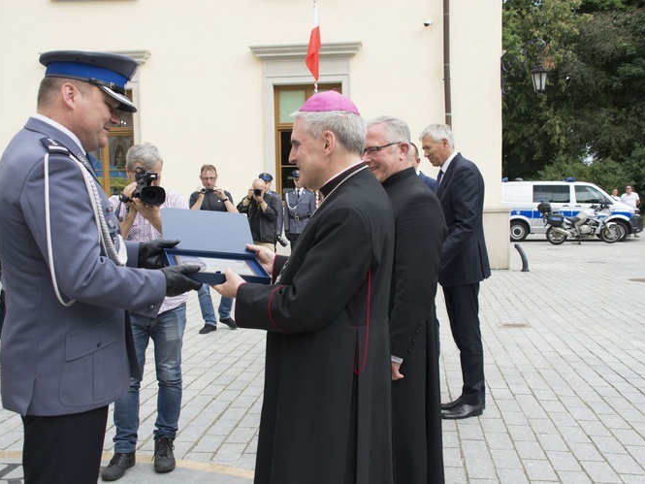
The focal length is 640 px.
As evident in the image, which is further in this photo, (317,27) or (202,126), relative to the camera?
(202,126)

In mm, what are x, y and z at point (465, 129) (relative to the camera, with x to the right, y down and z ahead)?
(2927, -2310, 13114)

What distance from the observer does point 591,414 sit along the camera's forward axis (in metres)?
4.75

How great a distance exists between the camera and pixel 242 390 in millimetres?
5491

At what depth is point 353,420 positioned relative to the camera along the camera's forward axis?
2.26 m

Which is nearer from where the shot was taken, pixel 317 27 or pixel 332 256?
pixel 332 256

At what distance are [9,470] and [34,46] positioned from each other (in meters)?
11.9

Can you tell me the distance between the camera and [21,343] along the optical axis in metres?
2.00

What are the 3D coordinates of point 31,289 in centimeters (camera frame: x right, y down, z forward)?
(-92, 15, 199)

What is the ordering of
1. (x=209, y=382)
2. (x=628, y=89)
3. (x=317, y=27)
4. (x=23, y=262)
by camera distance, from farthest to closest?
(x=628, y=89)
(x=317, y=27)
(x=209, y=382)
(x=23, y=262)

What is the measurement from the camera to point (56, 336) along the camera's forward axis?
6.58ft

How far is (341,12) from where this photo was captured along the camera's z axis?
516 inches

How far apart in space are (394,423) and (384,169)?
1.33m

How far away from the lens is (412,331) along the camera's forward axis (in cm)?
309

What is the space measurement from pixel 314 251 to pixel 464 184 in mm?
2694

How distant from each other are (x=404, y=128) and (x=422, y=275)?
882 millimetres

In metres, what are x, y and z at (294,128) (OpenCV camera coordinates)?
(-0.11, -0.43, 2.40)

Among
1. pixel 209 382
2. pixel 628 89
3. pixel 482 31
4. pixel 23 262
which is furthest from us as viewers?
pixel 628 89

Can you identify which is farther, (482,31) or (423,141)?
(482,31)

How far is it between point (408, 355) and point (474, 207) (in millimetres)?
1854

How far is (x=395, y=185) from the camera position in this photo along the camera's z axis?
11.3 feet

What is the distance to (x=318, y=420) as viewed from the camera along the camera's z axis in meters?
2.20

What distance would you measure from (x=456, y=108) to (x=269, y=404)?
38.2ft
